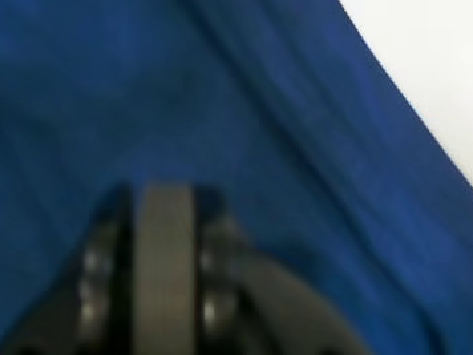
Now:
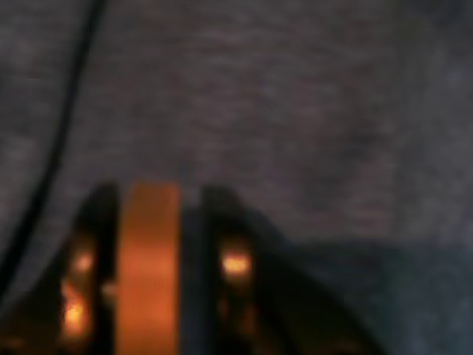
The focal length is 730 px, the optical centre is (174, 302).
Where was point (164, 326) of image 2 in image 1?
moved
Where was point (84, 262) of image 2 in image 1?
on the gripper
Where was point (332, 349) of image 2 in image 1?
on the gripper
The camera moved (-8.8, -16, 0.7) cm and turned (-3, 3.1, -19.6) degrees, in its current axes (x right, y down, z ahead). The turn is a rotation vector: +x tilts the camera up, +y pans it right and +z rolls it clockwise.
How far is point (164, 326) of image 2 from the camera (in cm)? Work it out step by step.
Same point in image 1: it moved, so can't triangulate
Estimated depth ≈ 9.3 cm
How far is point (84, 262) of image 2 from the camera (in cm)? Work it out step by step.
Same point in image 1: it moves with the camera, so can't triangulate
Estimated depth ≈ 9.5 cm
